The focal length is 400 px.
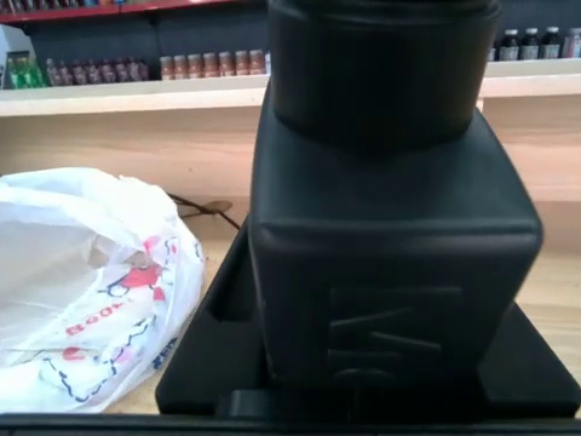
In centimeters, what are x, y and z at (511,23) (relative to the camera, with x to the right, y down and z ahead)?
(96.2, -84.8, 164.7)

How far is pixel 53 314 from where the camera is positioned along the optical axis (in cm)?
40.5

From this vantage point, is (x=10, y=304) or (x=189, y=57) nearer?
(x=10, y=304)

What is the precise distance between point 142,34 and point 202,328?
2.23m

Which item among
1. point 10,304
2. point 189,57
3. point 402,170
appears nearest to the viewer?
point 402,170

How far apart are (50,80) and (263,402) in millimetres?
2216

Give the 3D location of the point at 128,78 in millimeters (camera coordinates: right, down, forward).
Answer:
(-762, -661, 1912)

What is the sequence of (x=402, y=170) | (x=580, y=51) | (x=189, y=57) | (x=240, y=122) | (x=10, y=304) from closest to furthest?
(x=402, y=170)
(x=10, y=304)
(x=240, y=122)
(x=580, y=51)
(x=189, y=57)

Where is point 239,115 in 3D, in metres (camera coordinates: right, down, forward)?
(-0.073, -0.145, 0.567)

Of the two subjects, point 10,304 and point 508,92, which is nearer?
point 508,92

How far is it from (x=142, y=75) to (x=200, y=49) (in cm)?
31.6

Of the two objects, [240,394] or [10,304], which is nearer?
[240,394]

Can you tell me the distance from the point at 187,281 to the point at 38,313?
0.17 metres

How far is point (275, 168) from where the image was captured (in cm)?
5.6

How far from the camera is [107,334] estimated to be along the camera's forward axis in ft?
1.21

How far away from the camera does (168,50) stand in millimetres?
2035

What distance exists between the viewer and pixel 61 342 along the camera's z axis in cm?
36.7

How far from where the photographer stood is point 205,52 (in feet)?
6.61

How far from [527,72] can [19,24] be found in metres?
2.33

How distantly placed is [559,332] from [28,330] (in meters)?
0.47

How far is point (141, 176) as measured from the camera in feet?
2.14

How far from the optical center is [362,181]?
5.4cm

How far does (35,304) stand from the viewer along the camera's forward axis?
1.386ft
